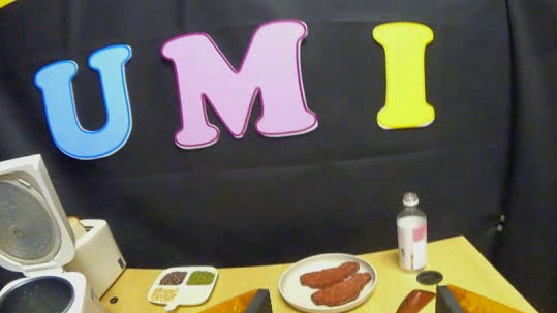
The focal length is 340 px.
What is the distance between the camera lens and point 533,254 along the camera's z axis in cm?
75.3

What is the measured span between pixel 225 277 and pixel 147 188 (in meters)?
0.35

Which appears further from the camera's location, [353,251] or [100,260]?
[353,251]

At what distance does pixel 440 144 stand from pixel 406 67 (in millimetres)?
256

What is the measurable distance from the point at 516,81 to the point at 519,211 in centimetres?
46.1

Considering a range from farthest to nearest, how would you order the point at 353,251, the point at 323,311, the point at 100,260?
the point at 353,251 > the point at 100,260 > the point at 323,311

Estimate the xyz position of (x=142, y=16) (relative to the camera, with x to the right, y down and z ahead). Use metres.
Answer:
(-0.395, -0.419, 0.782)

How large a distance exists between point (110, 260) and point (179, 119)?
0.47 meters

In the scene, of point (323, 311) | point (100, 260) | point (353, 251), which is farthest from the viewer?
point (353, 251)

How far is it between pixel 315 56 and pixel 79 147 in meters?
0.73

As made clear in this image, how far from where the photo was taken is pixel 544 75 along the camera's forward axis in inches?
26.39

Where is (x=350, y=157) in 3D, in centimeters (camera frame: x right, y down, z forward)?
(18.4, 0.4, 83.7)

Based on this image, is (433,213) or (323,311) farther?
(433,213)

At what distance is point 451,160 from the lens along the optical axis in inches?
32.88

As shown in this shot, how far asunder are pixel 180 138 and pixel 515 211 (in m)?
1.01

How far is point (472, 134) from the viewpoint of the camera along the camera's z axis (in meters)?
0.82

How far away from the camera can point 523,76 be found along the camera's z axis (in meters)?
0.73

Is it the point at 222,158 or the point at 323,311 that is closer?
the point at 323,311

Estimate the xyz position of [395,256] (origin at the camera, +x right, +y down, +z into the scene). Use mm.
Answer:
(262, 270, 710)

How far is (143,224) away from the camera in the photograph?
912mm

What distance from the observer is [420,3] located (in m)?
0.75

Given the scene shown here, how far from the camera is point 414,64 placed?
778 mm

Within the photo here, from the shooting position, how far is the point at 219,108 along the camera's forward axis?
823mm
